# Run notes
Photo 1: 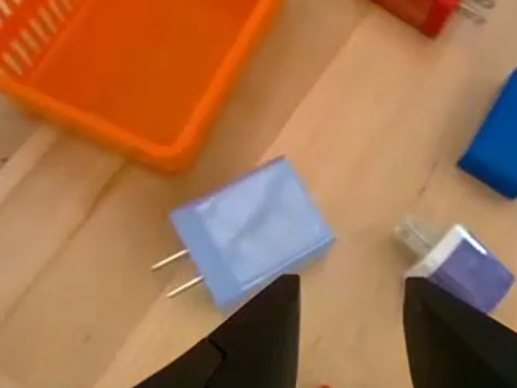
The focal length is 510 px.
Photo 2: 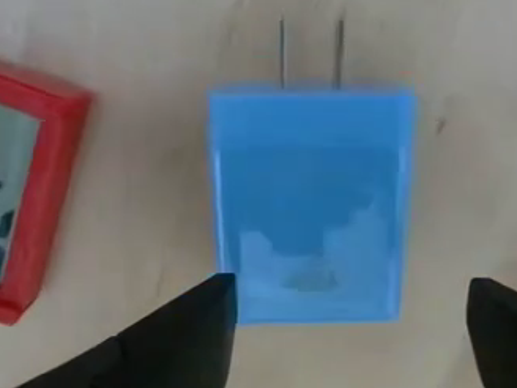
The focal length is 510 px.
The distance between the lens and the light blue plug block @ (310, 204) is 112 mm.
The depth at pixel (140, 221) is 145 mm.
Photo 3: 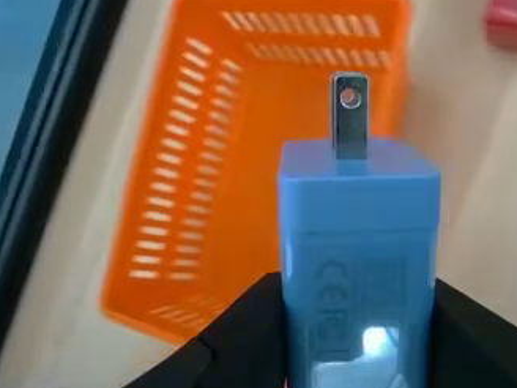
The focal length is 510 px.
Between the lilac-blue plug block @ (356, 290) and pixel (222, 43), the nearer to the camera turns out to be the lilac-blue plug block @ (356, 290).
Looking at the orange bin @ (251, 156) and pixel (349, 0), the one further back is the orange bin @ (251, 156).
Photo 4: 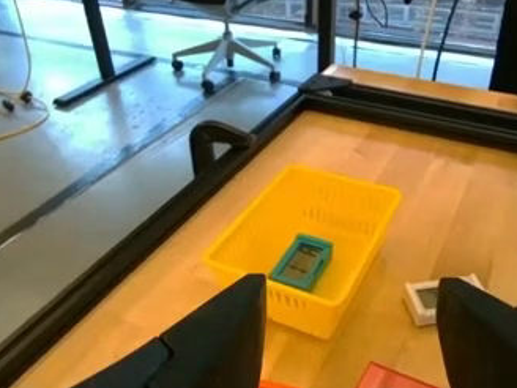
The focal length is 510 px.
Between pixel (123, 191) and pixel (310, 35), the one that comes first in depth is pixel (123, 191).
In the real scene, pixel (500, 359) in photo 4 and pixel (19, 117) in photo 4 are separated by 2921 mm, point to point.
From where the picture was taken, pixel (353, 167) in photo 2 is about 110 mm away.
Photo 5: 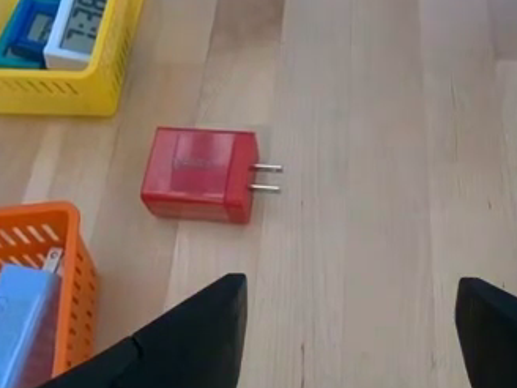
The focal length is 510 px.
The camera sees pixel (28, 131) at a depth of 329 mm.
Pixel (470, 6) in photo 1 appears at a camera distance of 286 mm.
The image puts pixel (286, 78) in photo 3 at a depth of 268 mm.
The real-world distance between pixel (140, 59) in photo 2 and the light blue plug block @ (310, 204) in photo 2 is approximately 59 mm.
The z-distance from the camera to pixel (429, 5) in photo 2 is 128 mm.
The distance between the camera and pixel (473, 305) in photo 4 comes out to 86 mm.
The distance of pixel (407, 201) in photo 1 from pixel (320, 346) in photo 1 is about 81 mm.
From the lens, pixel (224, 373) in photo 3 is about 64 mm away.
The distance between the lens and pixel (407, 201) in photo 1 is 243 mm.
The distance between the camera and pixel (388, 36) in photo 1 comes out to 276 mm.
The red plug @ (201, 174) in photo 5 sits 274 mm from the camera.
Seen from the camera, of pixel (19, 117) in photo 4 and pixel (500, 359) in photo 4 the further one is pixel (19, 117) in photo 4.
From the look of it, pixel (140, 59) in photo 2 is 133 mm from the camera.
